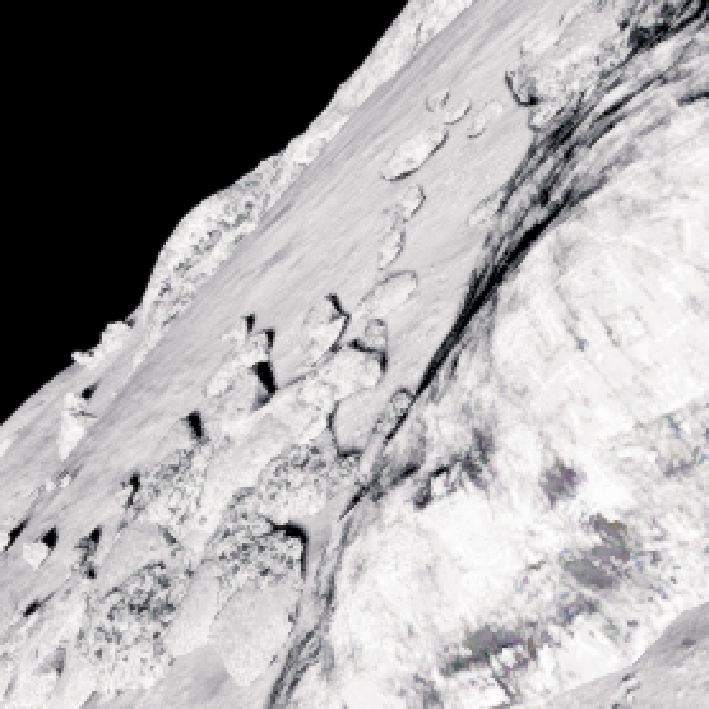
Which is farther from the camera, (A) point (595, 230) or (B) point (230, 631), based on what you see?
(B) point (230, 631)

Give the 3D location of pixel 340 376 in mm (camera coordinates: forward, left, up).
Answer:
(9960, 143, -248)

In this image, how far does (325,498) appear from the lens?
8.94 m

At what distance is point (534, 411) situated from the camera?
18.5 feet

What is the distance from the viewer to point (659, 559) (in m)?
5.39

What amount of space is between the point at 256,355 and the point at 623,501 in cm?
798

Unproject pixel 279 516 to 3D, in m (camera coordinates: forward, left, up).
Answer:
(9.18, 0.81, -1.78)

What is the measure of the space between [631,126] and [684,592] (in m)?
3.48

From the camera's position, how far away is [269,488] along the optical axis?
9.57m

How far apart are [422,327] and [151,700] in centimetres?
509

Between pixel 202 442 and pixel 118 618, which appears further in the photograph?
pixel 202 442

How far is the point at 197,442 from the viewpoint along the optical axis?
40.4 ft

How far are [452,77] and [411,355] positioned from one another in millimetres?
7208

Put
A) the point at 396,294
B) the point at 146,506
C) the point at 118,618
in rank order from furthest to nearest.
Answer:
the point at 146,506
the point at 396,294
the point at 118,618

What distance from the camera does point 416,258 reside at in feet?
36.7

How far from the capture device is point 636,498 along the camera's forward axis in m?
5.37

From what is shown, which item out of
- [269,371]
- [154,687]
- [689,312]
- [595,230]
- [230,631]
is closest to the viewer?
[689,312]

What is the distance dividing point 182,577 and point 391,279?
4571mm

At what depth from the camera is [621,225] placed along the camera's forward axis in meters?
5.39

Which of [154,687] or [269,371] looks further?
[269,371]

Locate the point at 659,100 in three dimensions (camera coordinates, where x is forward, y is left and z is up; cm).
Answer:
(611, -237, 197)

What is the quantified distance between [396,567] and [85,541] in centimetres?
830

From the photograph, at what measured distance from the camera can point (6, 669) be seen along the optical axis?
11.7 metres
